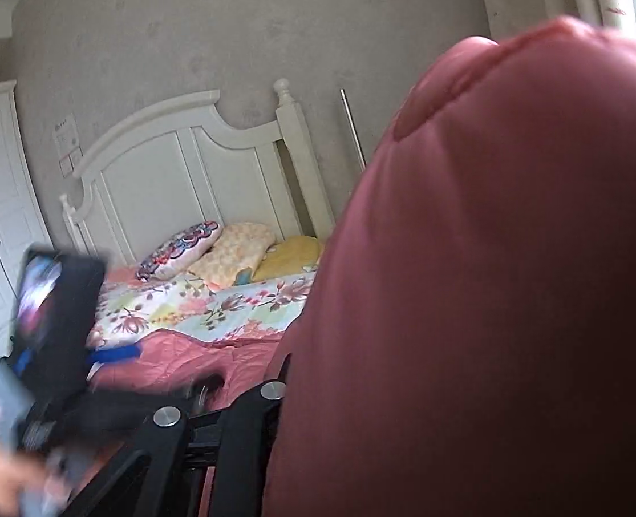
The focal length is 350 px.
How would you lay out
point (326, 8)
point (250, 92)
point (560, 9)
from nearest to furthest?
1. point (560, 9)
2. point (326, 8)
3. point (250, 92)

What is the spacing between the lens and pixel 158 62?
45.68 inches

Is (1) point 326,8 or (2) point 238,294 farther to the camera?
(1) point 326,8

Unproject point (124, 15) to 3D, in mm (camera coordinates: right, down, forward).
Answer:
(-922, -1035, 1111)

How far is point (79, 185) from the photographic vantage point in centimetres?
149.7

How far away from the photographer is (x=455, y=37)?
86.4 cm

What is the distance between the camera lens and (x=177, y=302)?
0.614 metres

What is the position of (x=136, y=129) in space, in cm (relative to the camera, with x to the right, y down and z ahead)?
(-78.3, -51.6, 127.2)

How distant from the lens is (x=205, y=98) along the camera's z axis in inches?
45.19

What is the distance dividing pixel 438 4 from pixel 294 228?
2.972 feet

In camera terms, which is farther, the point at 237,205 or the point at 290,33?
the point at 237,205

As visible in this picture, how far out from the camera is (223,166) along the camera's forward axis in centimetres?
122.9

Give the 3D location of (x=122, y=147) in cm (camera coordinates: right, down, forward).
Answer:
(-88.0, -46.3, 132.6)

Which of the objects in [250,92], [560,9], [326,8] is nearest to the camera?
[560,9]

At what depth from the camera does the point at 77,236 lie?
1.633 meters

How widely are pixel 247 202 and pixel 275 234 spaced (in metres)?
0.154

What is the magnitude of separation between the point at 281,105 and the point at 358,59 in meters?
0.288

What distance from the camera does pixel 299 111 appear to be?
3.536ft

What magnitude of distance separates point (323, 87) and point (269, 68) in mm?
209

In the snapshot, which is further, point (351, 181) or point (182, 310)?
point (351, 181)

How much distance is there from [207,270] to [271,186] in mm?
382

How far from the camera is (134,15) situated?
109.9 cm

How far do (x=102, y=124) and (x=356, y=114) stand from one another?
119.6 cm
